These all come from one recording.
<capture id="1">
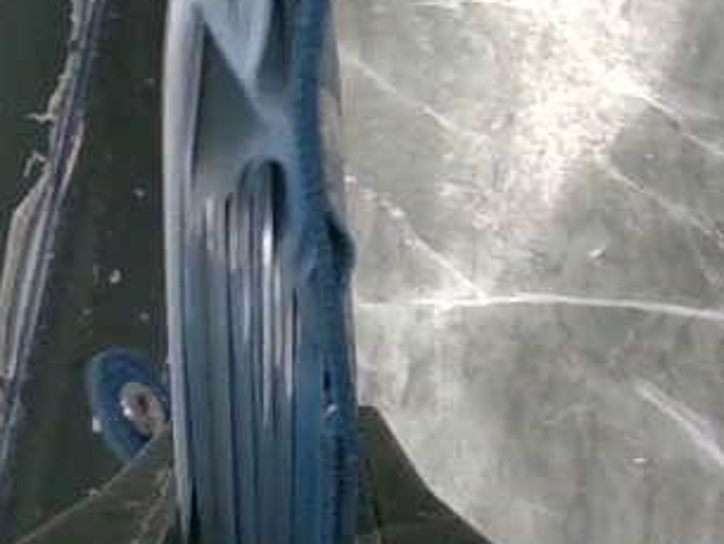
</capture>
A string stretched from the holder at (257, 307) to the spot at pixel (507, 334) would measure 0.150 m.
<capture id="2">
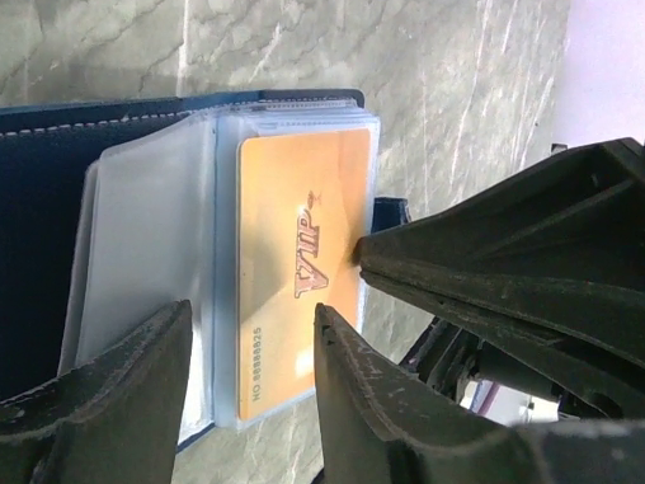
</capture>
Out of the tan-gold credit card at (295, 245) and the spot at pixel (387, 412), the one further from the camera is the tan-gold credit card at (295, 245).
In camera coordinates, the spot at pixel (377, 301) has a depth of 0.271 m.
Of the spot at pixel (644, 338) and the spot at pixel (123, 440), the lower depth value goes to the spot at pixel (123, 440).
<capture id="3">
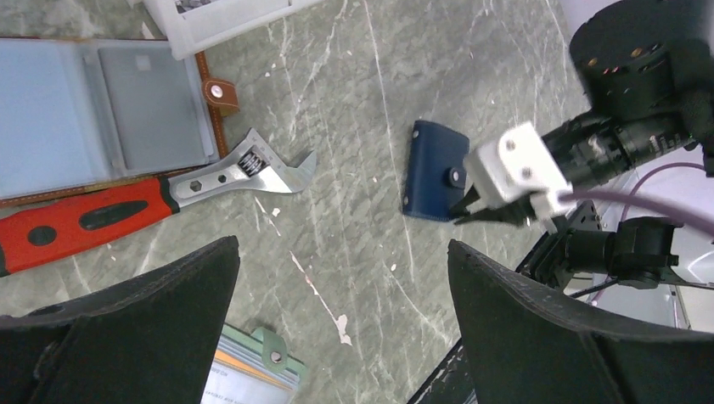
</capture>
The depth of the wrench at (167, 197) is 0.267 m.
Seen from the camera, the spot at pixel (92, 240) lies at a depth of 0.241 m.
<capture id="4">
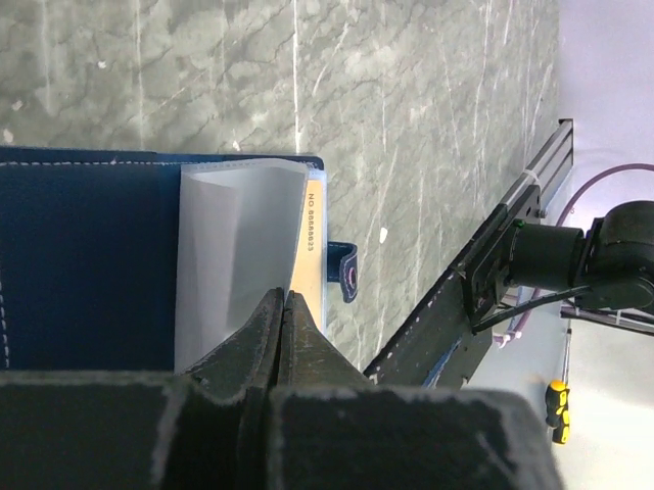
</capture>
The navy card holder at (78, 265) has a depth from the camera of 0.128 m.
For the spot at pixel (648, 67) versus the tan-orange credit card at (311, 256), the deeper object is the spot at pixel (648, 67).
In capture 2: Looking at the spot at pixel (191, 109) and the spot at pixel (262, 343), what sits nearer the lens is the spot at pixel (191, 109).
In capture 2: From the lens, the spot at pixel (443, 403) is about 0.084 m away.
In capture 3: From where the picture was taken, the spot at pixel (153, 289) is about 0.091 m away.
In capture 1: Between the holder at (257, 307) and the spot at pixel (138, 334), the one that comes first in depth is the holder at (257, 307).
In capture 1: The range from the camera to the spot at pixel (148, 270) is 0.284 m.
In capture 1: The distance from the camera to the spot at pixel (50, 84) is 0.302 m.
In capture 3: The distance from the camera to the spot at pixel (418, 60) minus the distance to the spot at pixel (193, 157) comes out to 0.142 m.
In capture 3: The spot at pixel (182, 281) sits 0.102 m from the camera.
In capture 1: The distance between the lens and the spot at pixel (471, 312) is 0.239 m.
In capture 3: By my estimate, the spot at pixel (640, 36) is 0.212 m from the camera.
